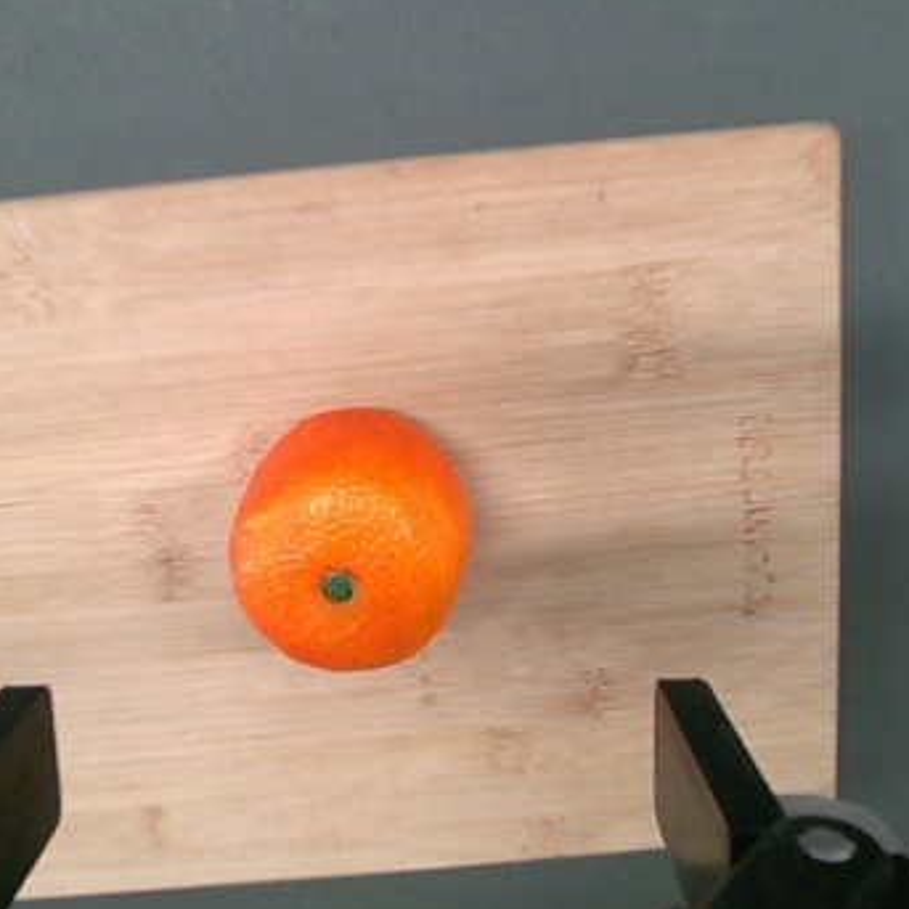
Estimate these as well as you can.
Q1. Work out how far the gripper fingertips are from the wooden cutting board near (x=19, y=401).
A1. 19.5 centimetres

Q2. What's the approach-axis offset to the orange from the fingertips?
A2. 10.4 centimetres

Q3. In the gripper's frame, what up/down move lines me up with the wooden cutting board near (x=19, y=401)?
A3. up: 3.6 centimetres

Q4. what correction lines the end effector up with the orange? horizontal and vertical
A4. left: 0.9 centimetres, up: 0.5 centimetres

